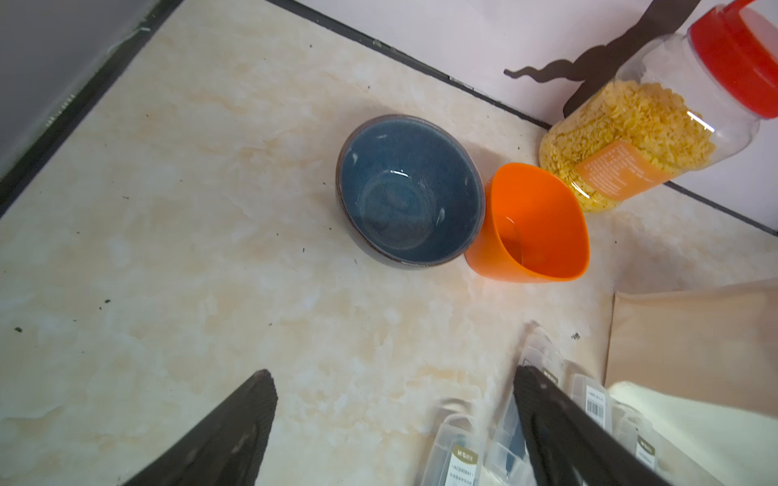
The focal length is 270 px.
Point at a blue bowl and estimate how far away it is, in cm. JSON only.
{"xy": [411, 199], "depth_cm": 29.7}
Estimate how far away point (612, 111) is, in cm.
30.3
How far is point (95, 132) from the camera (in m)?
0.23
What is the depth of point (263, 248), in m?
0.24
